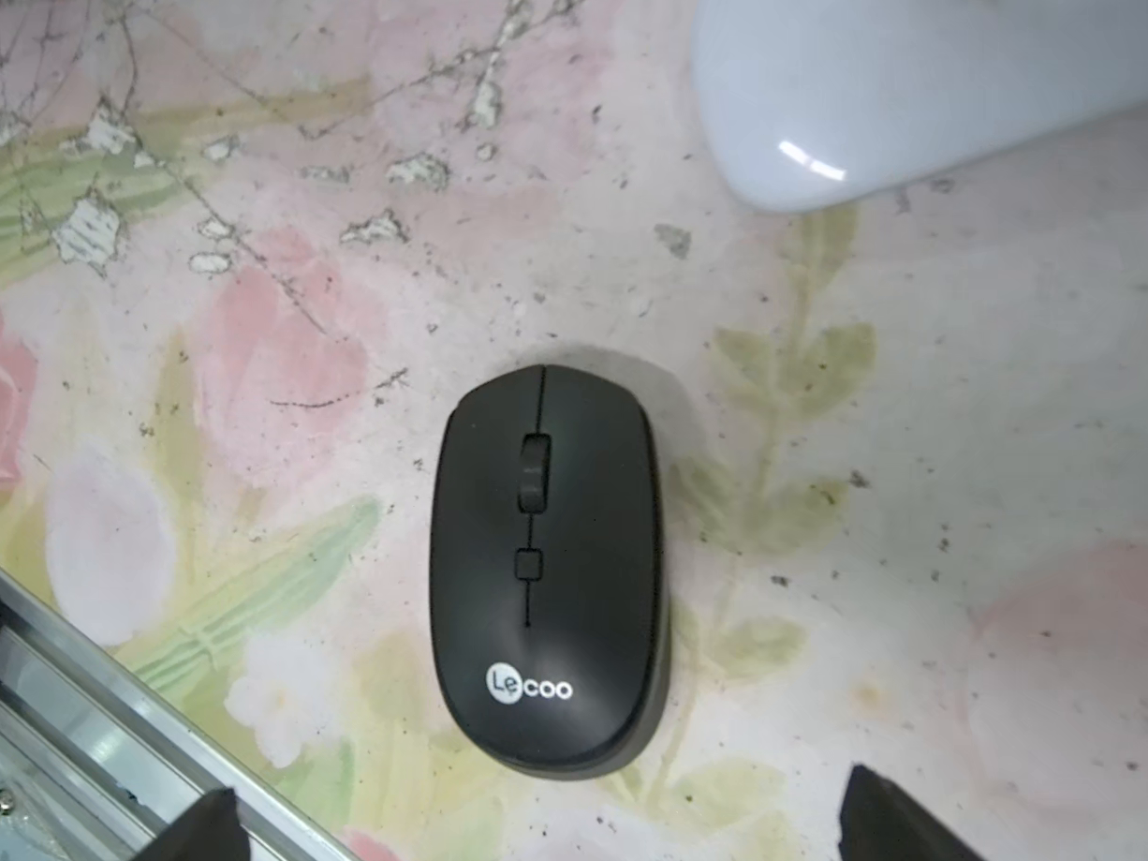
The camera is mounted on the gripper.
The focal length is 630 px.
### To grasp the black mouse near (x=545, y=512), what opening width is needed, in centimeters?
5.6 centimeters.

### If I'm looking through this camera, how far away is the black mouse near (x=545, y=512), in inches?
5.8 inches.

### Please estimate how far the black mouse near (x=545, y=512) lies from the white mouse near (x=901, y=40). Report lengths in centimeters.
10.8 centimeters.

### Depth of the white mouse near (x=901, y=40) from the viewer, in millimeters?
112 millimeters.

